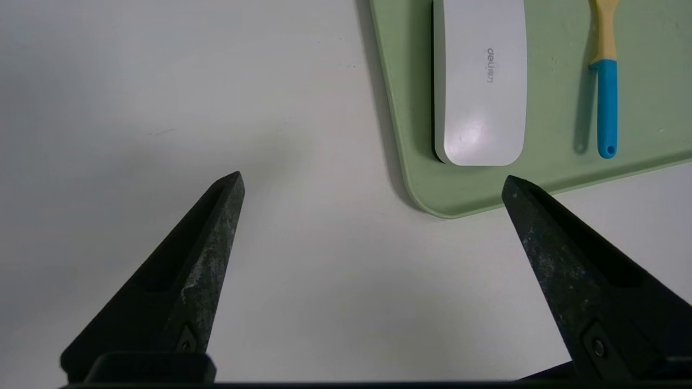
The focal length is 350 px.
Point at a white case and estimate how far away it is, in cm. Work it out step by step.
Pixel: (478, 81)
Endpoints: (434, 82), (526, 82)
Apparent size = 526 − 434 = 92 px
Real size ≈ 6.2 cm
Depth = focal length × real size / apparent size = 350 × 6.2 / 92 = 23.6 cm
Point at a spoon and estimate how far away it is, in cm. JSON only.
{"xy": [606, 97], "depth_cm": 26.2}
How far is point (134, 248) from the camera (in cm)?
21.8
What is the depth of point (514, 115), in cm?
23.2
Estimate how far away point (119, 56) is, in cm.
21.5
